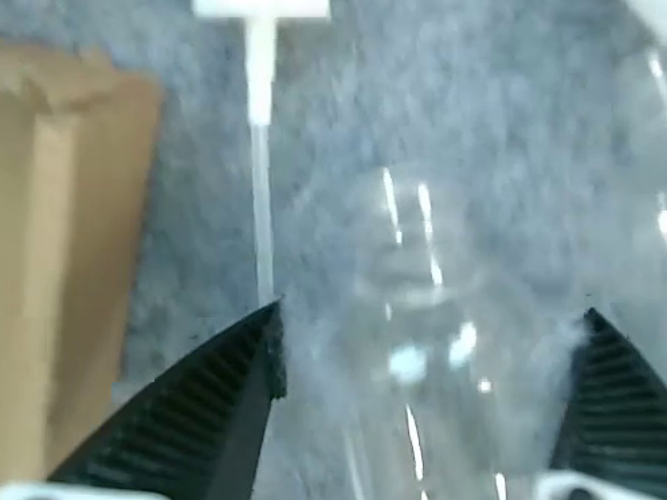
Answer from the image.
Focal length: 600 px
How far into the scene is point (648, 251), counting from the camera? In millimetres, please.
It's 126mm away.
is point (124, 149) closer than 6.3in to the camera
Yes
